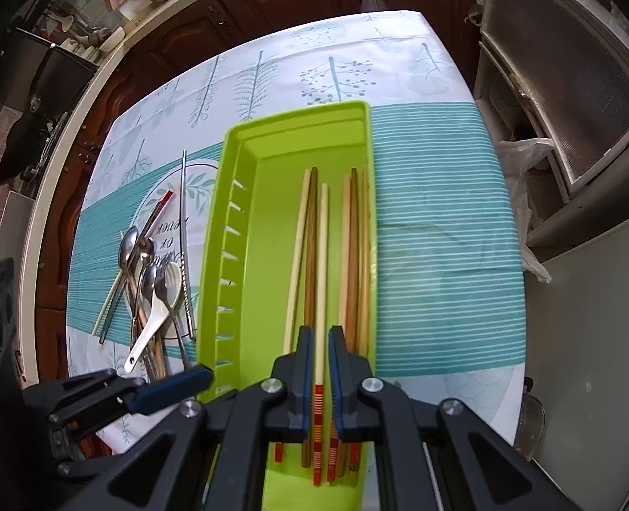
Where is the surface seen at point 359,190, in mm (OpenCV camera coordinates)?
(34, -50, 195)

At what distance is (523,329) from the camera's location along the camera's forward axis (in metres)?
0.139

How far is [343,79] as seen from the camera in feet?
0.779

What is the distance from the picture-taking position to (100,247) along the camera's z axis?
0.312 meters

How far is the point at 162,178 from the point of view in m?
0.288

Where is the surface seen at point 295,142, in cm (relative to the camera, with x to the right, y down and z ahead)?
(-1.6, -9.8, 21.2)

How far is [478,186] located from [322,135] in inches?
5.20

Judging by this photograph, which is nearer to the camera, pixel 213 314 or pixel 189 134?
pixel 213 314

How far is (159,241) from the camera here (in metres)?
0.261

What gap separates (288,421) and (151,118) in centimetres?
49.4

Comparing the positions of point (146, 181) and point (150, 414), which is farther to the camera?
point (146, 181)

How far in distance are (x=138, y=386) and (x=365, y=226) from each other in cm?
18.1

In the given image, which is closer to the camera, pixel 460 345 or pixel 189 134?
pixel 460 345

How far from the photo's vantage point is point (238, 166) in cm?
20.7

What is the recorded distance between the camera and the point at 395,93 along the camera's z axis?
0.214m

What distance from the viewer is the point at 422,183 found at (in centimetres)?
18.7

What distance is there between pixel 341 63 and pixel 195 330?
0.326 metres

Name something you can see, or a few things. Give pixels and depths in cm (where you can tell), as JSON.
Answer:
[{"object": "pale chopstick", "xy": [321, 270], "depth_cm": 18.6}, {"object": "tray", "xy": [218, 209], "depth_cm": 18.6}, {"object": "patterned tablecloth", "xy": [439, 236], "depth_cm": 17.5}, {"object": "grey cabinet", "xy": [576, 97]}]
